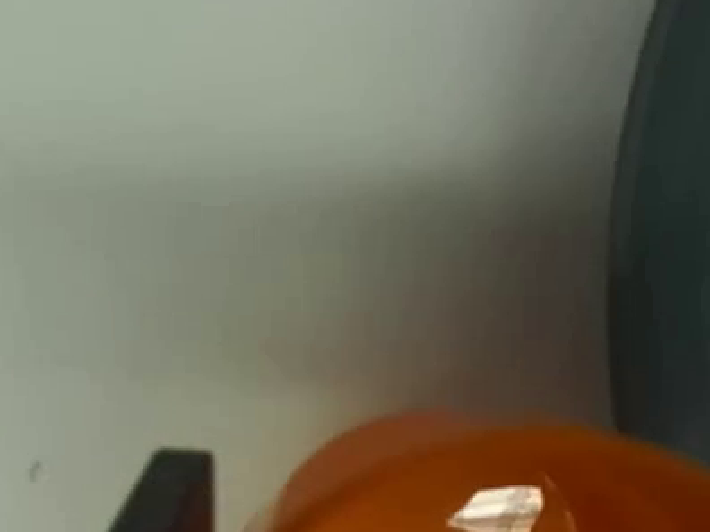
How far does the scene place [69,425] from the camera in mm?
217

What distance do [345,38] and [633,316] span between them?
6.4 centimetres

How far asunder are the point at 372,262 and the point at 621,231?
0.145ft

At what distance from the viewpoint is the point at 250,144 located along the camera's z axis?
21.8cm

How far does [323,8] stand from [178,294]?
0.173ft

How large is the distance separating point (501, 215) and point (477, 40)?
29 mm

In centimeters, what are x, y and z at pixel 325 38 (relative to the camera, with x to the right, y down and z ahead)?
(-0.5, -3.7, 21.8)

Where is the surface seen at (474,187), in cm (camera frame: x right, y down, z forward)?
(1.9, -1.3, 21.9)

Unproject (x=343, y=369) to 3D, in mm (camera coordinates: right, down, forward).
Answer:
(-2, 17, 219)

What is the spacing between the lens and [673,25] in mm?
195

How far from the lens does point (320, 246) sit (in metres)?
0.218

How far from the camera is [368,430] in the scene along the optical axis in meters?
0.185

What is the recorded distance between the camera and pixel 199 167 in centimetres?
21.7

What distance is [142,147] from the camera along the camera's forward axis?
0.712 ft

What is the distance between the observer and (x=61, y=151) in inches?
8.52

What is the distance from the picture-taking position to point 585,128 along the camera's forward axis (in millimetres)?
219
